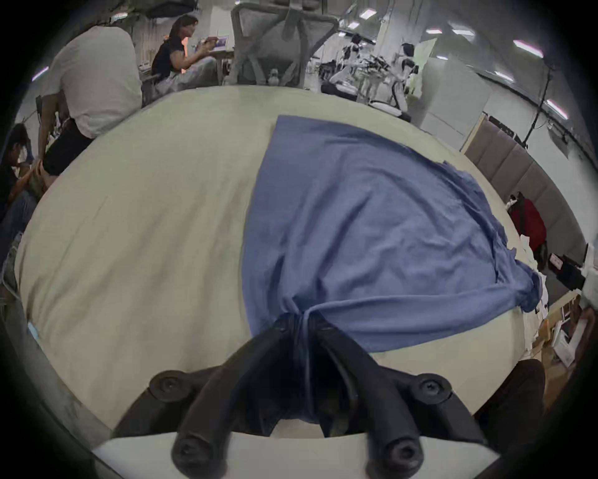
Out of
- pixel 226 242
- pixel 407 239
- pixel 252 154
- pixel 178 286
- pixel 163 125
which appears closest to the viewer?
pixel 178 286

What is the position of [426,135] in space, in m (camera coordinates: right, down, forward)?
(0.699, -0.577, 0.702)

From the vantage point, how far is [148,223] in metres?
0.156

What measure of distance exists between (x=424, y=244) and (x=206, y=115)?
560mm

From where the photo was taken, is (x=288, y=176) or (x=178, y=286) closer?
(x=178, y=286)

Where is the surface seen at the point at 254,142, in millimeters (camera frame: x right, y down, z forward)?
(-80, -173, 277)

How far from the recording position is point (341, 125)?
32.8 centimetres

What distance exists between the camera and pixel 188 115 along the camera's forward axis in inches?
14.11

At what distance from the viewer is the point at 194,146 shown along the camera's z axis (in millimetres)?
253

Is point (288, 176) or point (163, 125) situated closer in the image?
point (288, 176)

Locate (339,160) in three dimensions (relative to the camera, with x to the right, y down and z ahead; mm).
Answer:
(66, -131, 269)

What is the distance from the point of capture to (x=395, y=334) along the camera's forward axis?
146 millimetres

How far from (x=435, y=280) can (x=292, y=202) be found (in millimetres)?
207

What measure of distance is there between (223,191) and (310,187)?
10.9 cm

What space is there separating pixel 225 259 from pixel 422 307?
0.218 metres

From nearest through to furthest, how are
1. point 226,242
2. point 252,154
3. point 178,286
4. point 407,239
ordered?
point 178,286 < point 226,242 < point 407,239 < point 252,154

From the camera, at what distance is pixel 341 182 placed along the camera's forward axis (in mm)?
241

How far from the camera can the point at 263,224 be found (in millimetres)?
184

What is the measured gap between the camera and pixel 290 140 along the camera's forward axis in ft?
0.917

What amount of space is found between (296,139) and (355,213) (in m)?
0.177

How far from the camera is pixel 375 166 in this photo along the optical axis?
0.281 m

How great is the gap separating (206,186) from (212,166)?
45 millimetres

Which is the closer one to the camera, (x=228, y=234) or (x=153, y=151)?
(x=228, y=234)
